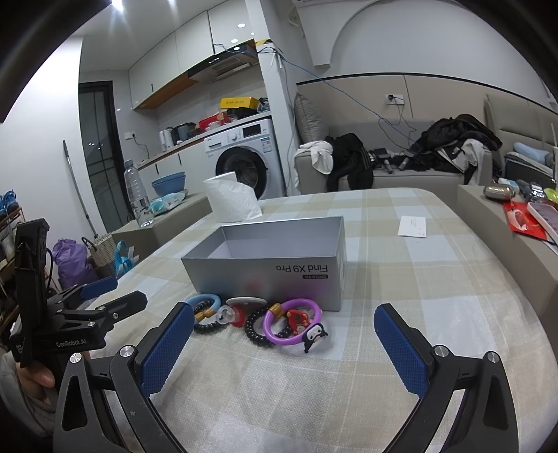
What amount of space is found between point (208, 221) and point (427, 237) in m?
0.545

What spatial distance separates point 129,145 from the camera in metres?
1.811

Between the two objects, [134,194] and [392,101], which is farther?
[392,101]

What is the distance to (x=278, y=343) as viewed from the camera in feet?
0.536

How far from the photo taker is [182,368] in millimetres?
160

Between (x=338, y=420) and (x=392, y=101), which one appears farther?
(x=392, y=101)

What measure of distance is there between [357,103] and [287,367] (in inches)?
78.40

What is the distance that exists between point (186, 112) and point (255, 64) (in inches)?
39.63

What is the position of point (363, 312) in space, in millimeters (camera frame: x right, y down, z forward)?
(76, 68, 192)

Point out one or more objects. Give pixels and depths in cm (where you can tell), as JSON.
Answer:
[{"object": "white card", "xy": [412, 227], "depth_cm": 32.3}, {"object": "open grey box", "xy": [276, 261], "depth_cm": 19.5}, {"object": "blue bangle", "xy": [206, 301]}]

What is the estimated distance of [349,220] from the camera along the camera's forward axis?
0.401 metres

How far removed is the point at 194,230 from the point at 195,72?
191.8 centimetres

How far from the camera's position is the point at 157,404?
12.1cm

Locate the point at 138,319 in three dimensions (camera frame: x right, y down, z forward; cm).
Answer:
(-20.4, 10.7, 23.5)

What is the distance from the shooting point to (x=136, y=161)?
1.957 metres

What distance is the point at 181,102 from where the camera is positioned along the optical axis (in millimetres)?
1962

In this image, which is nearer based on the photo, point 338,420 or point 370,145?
point 338,420

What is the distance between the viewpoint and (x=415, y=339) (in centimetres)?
7.0
